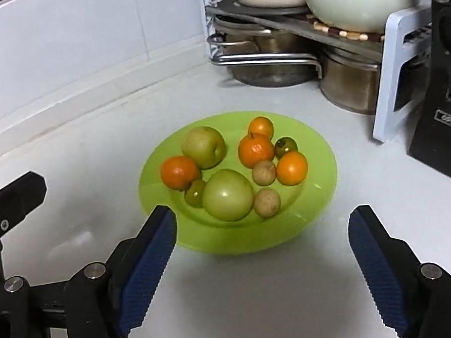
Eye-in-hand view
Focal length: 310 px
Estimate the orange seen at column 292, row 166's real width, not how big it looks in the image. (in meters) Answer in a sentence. The true width of the orange seen at column 292, row 166 is 0.032 m.
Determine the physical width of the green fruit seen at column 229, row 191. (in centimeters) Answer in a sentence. In reality, the green fruit seen at column 229, row 191 is 4.6 cm wide.
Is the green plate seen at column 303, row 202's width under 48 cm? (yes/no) Yes.
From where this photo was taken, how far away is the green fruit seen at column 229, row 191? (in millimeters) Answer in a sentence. Seen from the camera, the green fruit seen at column 229, row 191 lies at a depth of 272 mm.
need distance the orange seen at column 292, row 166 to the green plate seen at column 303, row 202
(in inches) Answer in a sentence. The distance from the orange seen at column 292, row 166 to the green plate seen at column 303, row 202 is 1.5 in.
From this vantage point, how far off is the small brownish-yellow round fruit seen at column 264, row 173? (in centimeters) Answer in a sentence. The small brownish-yellow round fruit seen at column 264, row 173 has a depth from the camera of 31.0 cm.
